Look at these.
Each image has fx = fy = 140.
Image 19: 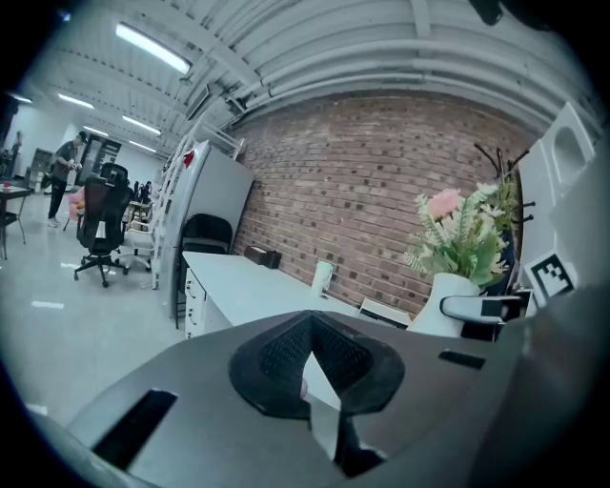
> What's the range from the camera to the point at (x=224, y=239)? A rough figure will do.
1185 mm
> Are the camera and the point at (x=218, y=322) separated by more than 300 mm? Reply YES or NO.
YES
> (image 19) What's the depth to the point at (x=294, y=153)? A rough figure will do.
1161 mm
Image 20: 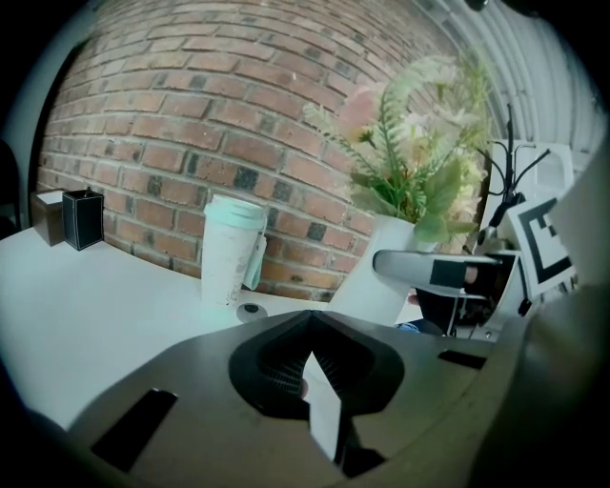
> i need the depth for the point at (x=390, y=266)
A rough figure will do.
119 mm
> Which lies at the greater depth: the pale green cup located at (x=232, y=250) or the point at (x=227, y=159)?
the point at (x=227, y=159)
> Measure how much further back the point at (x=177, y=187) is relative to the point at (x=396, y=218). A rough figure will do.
89 mm
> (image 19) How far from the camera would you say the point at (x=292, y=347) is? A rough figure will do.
80 mm
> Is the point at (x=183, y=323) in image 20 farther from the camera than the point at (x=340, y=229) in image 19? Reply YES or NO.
NO
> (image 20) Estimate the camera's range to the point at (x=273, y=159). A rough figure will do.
253 mm
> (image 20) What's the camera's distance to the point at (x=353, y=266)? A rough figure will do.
389 mm
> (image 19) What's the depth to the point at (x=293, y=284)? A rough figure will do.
874 mm
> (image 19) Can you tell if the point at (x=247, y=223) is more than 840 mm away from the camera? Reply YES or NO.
YES
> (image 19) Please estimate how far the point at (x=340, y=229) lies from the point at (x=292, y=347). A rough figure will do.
856 mm
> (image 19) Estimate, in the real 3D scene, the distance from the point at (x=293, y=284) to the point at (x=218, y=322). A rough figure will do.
468 mm
